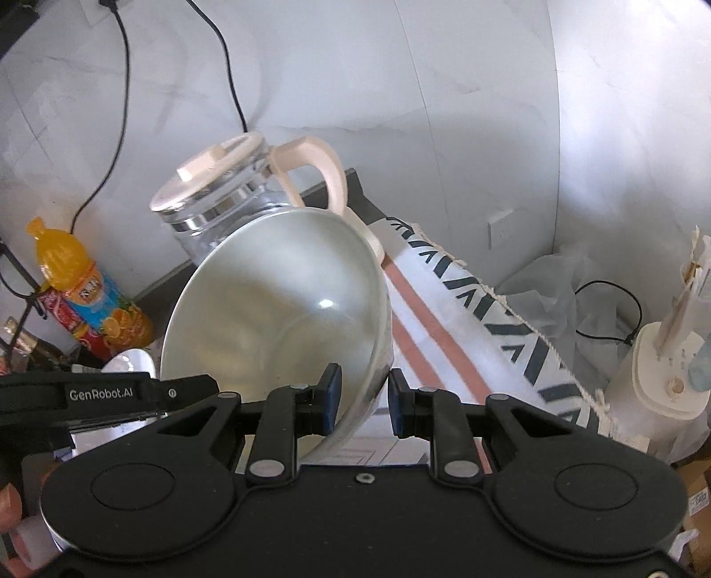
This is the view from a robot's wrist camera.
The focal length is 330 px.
> Is point (603, 169) at a shallower depth than point (187, 136)?
[A] Yes [B] No
B
> How far back from the lens is point (183, 398)?
[A] 13.4 cm [B] 8.0 cm
A
> What is the direct line distance between point (589, 206) and point (402, 38)?
[A] 117.5 cm [B] 61.7 cm
B
> How much farther away does point (589, 206) sit than point (100, 230)?
[A] 14.7 cm [B] 30.2 cm
B
> Say the depth of point (481, 177).
[A] 114.0 cm [B] 36.5 cm [C] 64.6 cm
C
> How far apart are point (183, 398) and point (481, 177) in real space, point to point?
[A] 67.8 cm [B] 32.6 cm [C] 47.0 cm [D] 97.9 cm
A
> How far is point (187, 136) to point (603, 169)?
[A] 137.0 cm [B] 225.6 cm [C] 83.1 cm [D] 371.7 cm
C
> In this picture, how far from the camera is point (402, 38)?
[A] 59.5 cm [B] 27.9 cm [C] 40.7 cm [D] 19.1 cm
C
